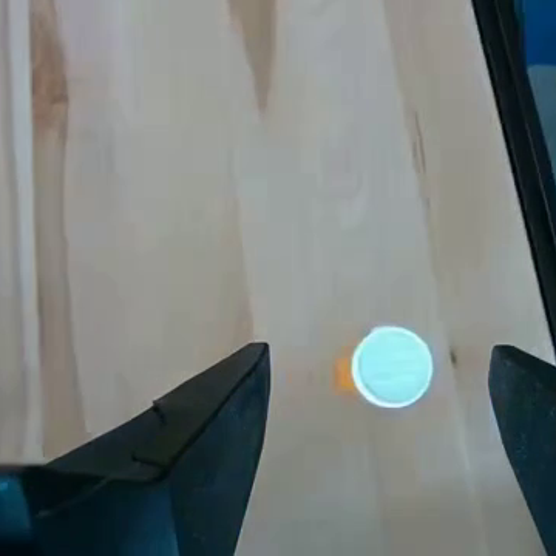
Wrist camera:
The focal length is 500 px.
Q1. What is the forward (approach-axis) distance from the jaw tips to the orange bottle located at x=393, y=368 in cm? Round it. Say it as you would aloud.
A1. five centimetres

